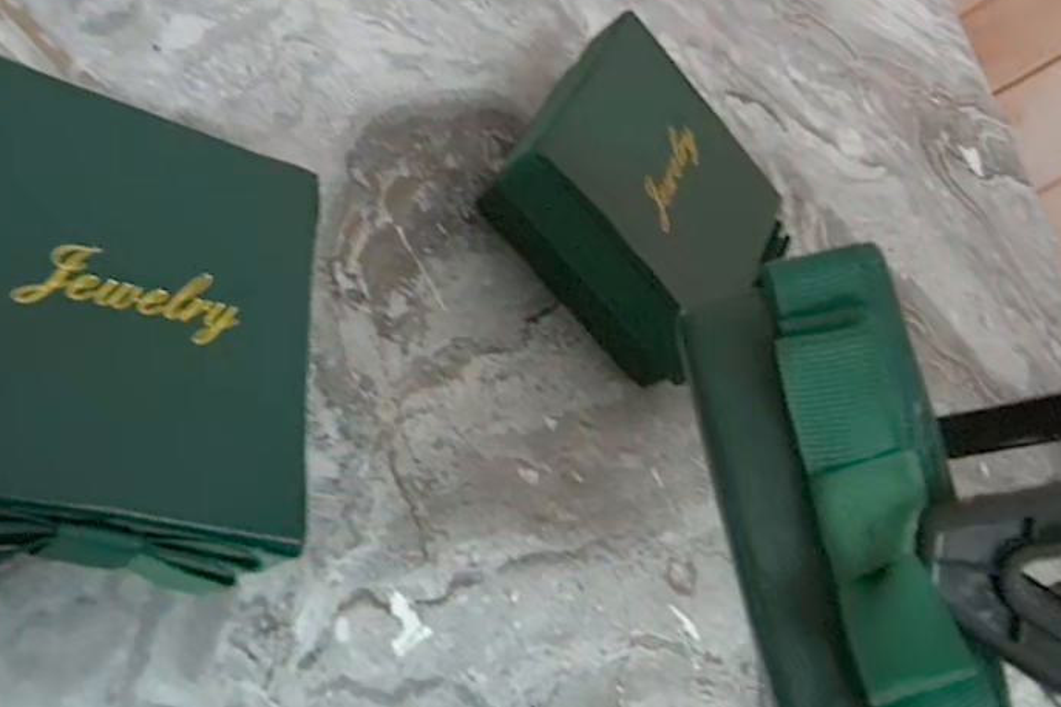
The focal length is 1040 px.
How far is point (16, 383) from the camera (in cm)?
18.4
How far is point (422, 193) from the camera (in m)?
0.31
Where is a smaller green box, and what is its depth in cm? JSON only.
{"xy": [635, 206], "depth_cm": 30.9}
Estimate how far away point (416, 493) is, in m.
0.27
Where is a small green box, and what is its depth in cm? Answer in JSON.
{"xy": [79, 411], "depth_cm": 18.9}
